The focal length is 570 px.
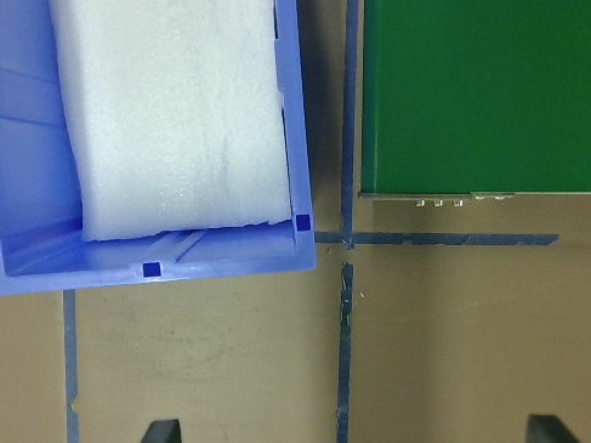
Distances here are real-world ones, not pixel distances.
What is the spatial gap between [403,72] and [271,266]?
17.0cm

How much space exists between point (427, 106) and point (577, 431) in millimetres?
341

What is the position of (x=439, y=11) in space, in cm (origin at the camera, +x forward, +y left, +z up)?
(39.7, -10.2, 14.8)

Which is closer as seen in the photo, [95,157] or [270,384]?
[95,157]

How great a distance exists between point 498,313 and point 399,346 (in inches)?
3.64

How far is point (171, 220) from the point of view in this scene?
448 millimetres

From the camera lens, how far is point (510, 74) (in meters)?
0.403

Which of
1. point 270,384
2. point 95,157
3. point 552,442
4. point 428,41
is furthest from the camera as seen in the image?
point 270,384

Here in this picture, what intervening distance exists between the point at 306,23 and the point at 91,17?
0.166 meters

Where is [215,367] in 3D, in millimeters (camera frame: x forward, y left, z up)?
(505, 71, -130)

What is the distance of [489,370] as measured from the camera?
0.506 m

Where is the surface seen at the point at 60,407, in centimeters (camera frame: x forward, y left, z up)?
(51.0, 21.0, -16.6)

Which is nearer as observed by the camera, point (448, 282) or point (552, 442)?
point (552, 442)

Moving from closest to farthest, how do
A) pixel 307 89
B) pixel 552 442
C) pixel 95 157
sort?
pixel 552 442, pixel 95 157, pixel 307 89

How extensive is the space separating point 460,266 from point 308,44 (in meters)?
0.231

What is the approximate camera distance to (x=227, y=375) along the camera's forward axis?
506 mm

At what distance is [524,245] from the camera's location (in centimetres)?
49.2

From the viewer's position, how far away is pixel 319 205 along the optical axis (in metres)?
0.488

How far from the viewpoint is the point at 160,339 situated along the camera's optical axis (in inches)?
19.78

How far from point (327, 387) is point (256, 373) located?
6.5 cm

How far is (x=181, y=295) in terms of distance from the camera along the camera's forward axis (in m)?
0.498

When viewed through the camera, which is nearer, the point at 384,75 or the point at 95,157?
the point at 384,75

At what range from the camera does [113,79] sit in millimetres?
432
